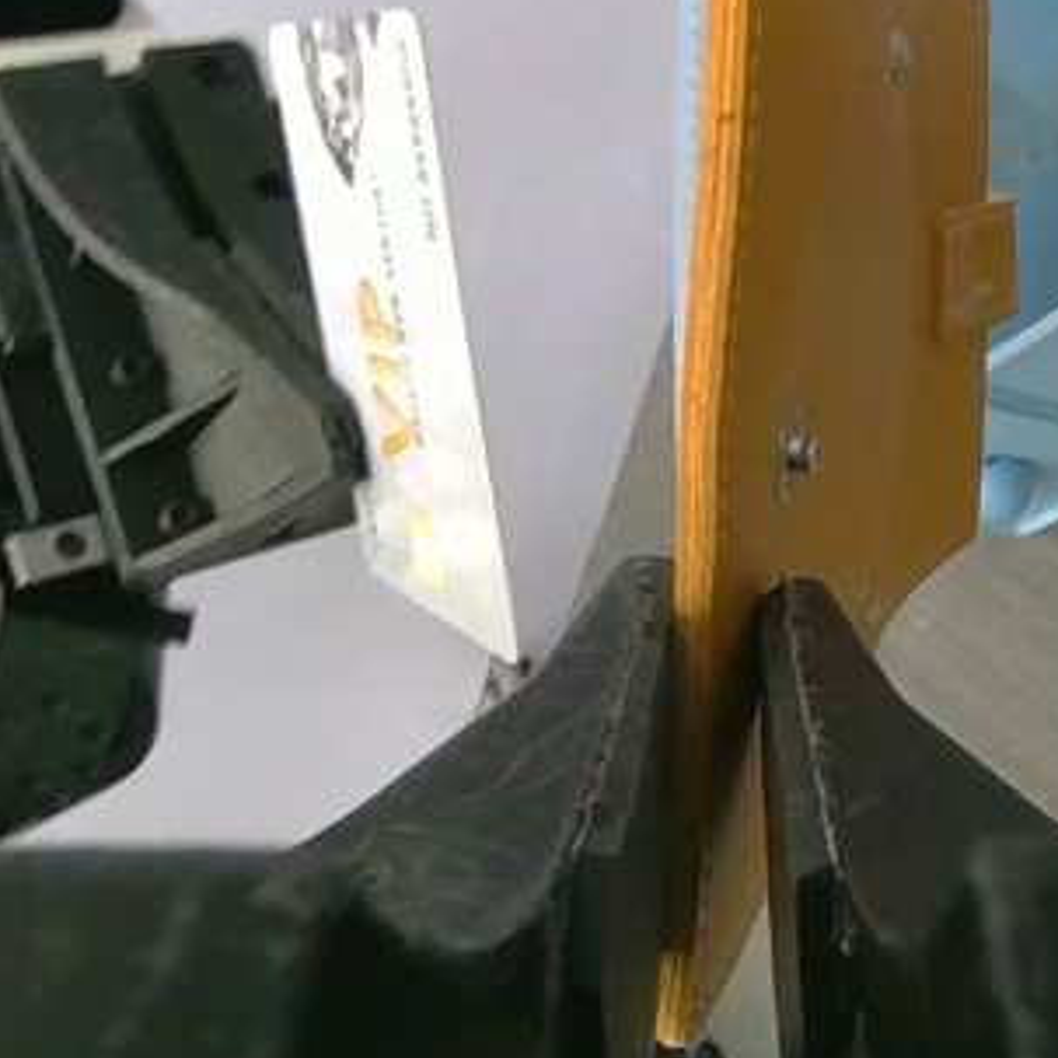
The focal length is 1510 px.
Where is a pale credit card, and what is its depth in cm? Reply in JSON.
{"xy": [343, 61], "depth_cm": 19.5}
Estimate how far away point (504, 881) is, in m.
0.075
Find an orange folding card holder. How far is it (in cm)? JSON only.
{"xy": [846, 232], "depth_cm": 14.8}
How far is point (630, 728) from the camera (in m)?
0.101
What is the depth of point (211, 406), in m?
0.263
